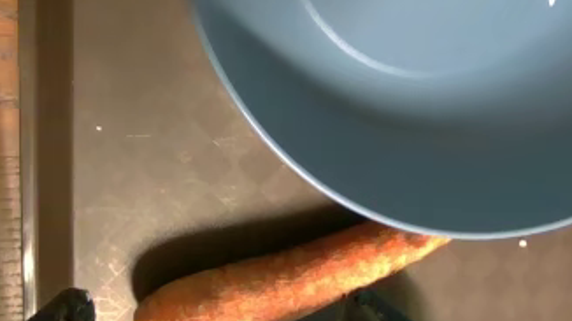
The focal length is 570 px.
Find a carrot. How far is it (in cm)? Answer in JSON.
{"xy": [230, 302], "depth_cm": 18.4}
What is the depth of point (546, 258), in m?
0.238
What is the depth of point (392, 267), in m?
0.201
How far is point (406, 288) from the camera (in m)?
0.227
